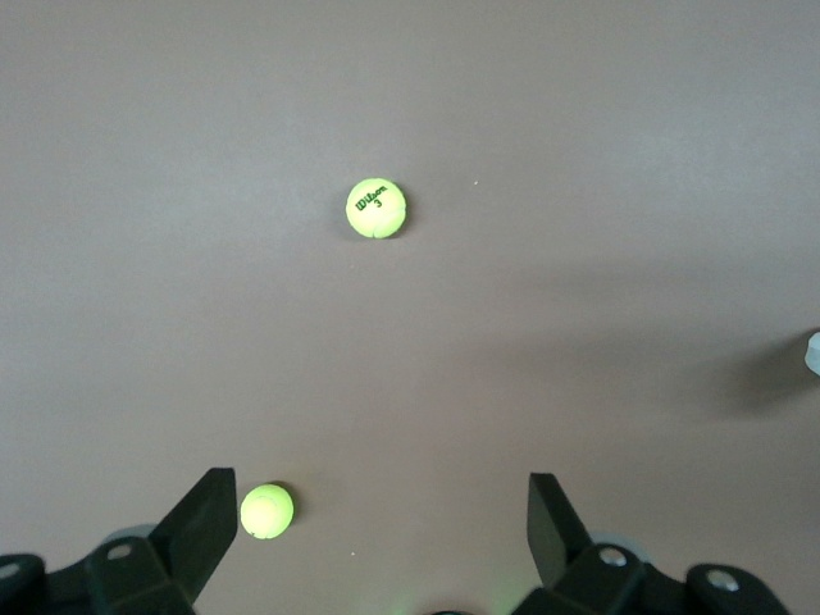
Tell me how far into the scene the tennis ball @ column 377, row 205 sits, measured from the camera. 550 millimetres or so.
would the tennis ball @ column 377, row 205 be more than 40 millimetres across yes
